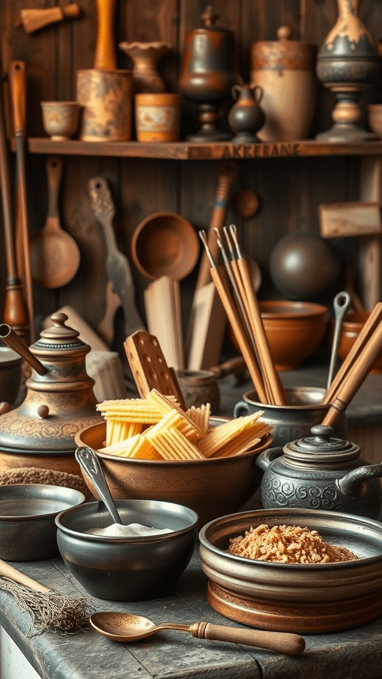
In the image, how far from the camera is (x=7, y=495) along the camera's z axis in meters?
1.28

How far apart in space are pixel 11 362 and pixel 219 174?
1.28 meters

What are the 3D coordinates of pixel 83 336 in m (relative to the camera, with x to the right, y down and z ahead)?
(-0.31, -0.01, 2.62)

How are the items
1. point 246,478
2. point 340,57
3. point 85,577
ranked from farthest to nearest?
point 340,57 > point 246,478 > point 85,577

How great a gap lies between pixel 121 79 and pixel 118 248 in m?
0.50

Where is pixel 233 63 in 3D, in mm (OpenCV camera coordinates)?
(124, -799, 2652)

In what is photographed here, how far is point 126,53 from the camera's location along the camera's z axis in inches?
104

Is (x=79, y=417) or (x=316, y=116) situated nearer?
(x=79, y=417)

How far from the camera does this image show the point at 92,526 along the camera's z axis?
1.14 meters

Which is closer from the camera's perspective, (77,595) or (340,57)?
(77,595)

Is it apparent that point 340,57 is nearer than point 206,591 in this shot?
No

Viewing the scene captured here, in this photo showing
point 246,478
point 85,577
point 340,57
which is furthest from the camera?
point 340,57

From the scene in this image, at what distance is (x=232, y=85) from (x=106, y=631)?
6.46 feet

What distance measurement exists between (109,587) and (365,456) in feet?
4.94

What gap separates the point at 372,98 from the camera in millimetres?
2943

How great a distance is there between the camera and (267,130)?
2685 mm

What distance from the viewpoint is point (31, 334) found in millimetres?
2619

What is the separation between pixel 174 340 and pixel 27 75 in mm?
857

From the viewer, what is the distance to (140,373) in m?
1.45

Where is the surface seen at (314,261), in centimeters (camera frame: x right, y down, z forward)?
(37, -24, 278)

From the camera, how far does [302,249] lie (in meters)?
2.80

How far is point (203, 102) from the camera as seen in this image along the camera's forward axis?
264 cm

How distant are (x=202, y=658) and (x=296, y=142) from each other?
1868 millimetres
